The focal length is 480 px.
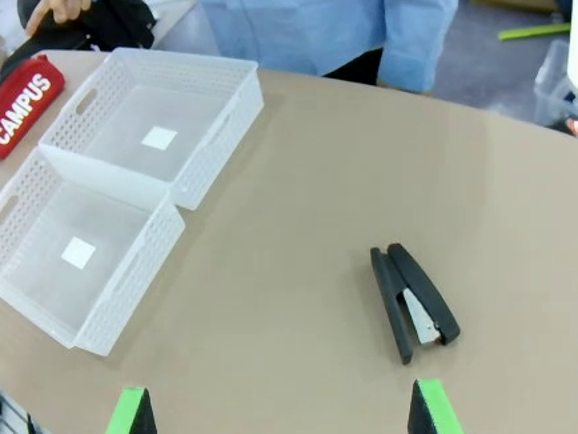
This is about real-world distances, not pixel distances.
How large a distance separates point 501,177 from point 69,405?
22.79 inches

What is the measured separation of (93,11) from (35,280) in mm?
1825

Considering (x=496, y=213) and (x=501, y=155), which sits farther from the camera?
(x=501, y=155)

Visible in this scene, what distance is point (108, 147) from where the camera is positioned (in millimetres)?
724

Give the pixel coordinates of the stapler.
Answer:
[410, 301]

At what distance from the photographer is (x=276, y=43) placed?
725mm

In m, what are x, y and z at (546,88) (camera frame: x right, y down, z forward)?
(1.002, -0.517, 1.667)

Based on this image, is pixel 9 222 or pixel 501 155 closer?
pixel 501 155

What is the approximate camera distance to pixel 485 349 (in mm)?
435

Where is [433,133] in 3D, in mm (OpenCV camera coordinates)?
(181, -106, 585)

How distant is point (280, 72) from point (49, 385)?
546 mm

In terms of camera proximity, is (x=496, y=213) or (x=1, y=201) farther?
(x=1, y=201)

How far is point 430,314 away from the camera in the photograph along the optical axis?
44.3cm

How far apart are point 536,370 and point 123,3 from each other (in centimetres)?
240.6

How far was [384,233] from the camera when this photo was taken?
529 mm

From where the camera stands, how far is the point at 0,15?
10.559 ft

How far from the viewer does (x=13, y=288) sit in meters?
0.622

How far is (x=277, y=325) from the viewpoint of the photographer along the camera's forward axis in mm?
503
